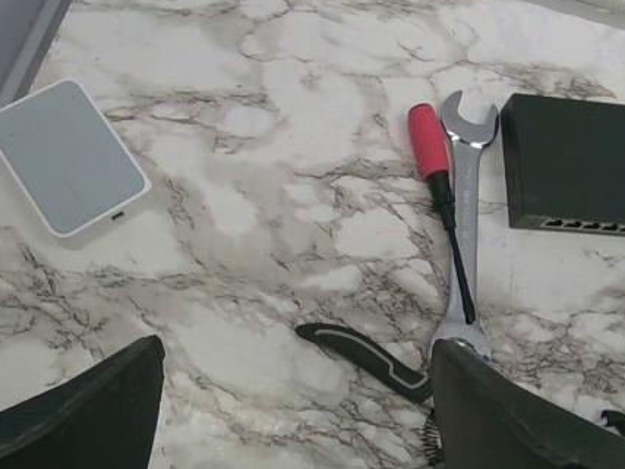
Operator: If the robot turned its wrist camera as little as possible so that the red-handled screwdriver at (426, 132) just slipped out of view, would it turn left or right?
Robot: Left.
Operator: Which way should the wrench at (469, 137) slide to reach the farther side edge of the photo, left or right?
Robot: Left.
